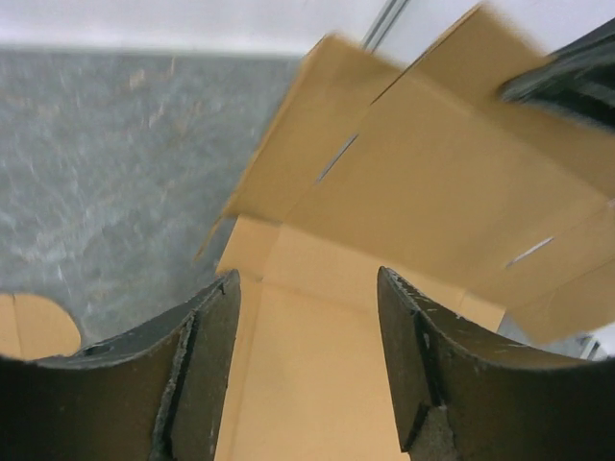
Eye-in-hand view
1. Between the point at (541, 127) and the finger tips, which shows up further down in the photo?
the finger tips
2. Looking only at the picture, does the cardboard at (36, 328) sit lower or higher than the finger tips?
lower
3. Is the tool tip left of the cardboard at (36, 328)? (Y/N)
N
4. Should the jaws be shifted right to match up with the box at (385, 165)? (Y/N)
Y
